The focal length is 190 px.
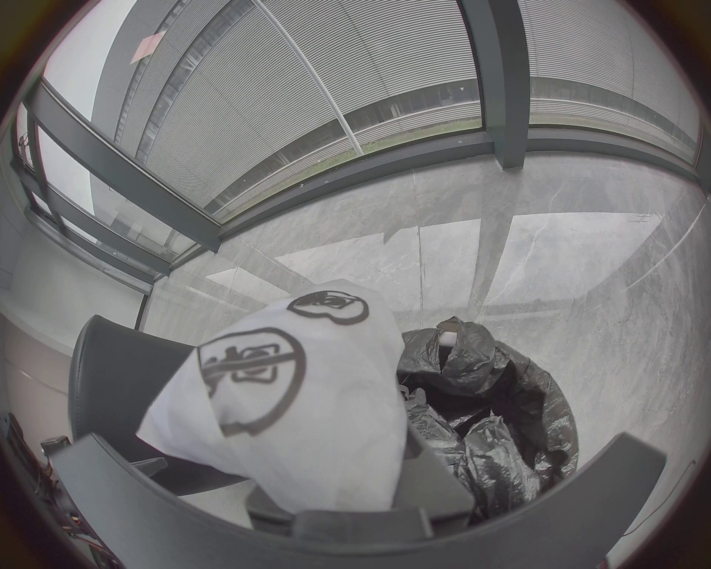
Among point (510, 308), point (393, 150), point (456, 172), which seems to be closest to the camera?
point (510, 308)

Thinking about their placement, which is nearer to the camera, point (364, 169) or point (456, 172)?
point (456, 172)

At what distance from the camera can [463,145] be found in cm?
41.3

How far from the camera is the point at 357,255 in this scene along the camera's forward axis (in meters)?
0.48

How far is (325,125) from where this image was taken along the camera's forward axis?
18.86 inches

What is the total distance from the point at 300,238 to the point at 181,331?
95.8 cm

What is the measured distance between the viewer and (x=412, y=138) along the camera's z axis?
1.640 ft

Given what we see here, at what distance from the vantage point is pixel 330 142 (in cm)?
53.9

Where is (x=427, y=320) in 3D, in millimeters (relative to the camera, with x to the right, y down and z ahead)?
(135, 64, 343)

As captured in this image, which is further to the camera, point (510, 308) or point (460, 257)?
point (460, 257)

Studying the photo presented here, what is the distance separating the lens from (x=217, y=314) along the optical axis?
0.70 metres

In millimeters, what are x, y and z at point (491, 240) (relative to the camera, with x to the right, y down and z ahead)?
(277, -91, 332)

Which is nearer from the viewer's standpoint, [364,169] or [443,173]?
[443,173]

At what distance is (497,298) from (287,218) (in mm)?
735

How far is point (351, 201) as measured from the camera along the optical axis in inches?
22.70

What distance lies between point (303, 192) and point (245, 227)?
0.42 metres

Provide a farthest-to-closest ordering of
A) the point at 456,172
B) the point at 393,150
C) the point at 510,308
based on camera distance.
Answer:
the point at 393,150 > the point at 456,172 > the point at 510,308

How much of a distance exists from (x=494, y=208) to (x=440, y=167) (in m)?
0.21

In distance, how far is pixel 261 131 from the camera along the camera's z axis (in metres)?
0.48

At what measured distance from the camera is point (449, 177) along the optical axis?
0.44 meters

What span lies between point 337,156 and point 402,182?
0.858ft

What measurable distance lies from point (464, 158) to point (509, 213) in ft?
0.80

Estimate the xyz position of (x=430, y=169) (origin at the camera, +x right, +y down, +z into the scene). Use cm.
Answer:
(22.0, -34.1, 48.4)
